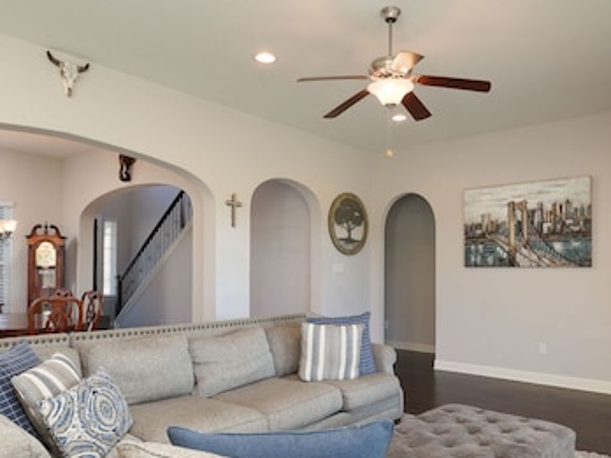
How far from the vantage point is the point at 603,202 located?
5224 millimetres

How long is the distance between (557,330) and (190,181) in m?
4.22

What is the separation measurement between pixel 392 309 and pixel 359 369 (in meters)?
4.58

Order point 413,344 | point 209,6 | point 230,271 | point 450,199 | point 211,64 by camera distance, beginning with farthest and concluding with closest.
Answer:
1. point 413,344
2. point 450,199
3. point 230,271
4. point 211,64
5. point 209,6

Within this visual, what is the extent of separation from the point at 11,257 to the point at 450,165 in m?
6.63

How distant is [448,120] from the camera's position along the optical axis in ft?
18.5

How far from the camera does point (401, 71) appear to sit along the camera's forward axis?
10.2 ft

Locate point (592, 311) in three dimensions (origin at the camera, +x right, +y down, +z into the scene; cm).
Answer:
(304, 88, 521)

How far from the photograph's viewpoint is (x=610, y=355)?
5.04 meters

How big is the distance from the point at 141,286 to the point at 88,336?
5.72 metres

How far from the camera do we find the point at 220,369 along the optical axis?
3.37m

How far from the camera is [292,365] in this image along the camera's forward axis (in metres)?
3.86

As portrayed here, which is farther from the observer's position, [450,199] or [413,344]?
[413,344]

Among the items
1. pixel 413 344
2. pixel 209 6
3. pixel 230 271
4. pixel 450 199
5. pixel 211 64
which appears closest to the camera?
pixel 209 6

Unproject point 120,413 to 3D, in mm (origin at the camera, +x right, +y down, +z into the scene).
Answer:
(-868, 878, 2469)

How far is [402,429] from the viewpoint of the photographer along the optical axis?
2641 mm

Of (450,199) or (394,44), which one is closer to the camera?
(394,44)

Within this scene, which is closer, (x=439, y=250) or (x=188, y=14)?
(x=188, y=14)

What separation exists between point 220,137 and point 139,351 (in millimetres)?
2813

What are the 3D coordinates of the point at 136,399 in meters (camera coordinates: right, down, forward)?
(-0.95, 0.97, 2.96)

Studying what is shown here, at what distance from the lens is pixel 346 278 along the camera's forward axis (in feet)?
22.1

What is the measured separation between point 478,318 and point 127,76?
4.55 m

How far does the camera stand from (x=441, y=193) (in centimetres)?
653
